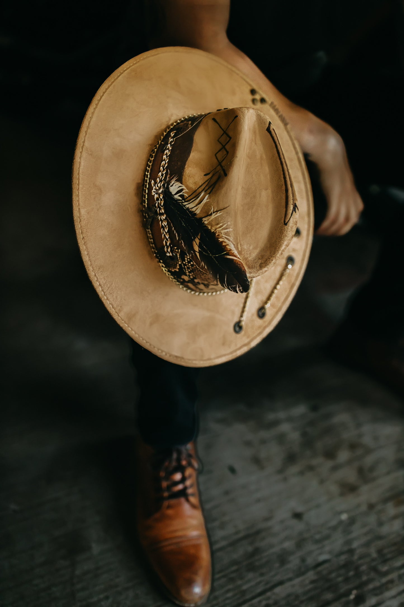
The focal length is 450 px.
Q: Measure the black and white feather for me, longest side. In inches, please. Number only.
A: 5.5
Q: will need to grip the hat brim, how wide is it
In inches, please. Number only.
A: 14.5
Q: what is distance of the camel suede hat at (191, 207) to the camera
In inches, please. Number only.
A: 18.1
